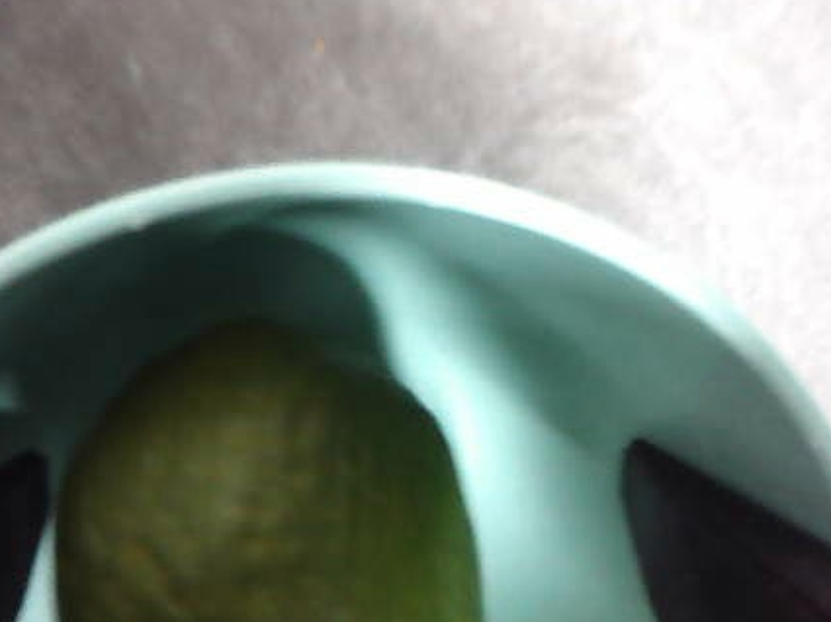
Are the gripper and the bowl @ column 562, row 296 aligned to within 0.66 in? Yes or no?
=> no
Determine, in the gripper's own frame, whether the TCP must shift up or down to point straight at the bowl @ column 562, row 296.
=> You'd move up.
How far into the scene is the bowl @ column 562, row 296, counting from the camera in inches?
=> About 4.9 in from the camera.
